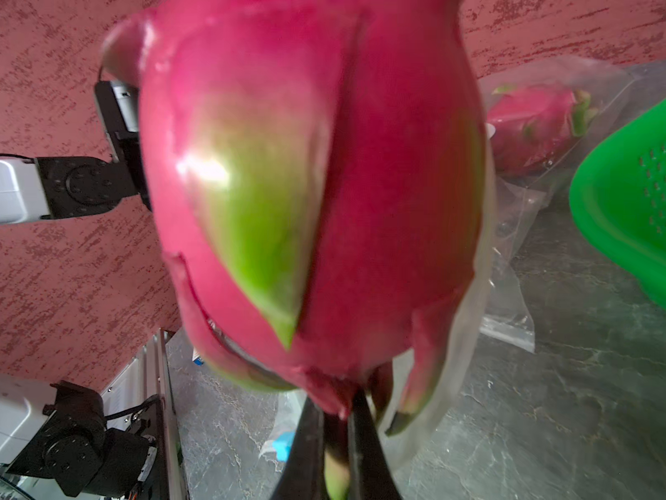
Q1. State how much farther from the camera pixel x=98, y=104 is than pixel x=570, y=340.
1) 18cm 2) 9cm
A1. 2) 9cm

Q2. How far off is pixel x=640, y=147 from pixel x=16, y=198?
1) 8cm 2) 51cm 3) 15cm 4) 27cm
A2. 2) 51cm

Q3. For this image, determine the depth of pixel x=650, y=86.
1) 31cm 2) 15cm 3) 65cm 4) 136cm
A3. 1) 31cm

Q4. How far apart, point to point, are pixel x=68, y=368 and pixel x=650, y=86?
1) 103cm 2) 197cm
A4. 1) 103cm

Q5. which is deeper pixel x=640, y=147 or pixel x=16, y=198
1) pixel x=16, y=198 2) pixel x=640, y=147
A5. 1) pixel x=16, y=198

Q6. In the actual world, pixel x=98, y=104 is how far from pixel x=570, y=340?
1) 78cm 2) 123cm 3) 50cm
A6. 3) 50cm

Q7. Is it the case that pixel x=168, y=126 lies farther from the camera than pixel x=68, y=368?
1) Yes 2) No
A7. 2) No

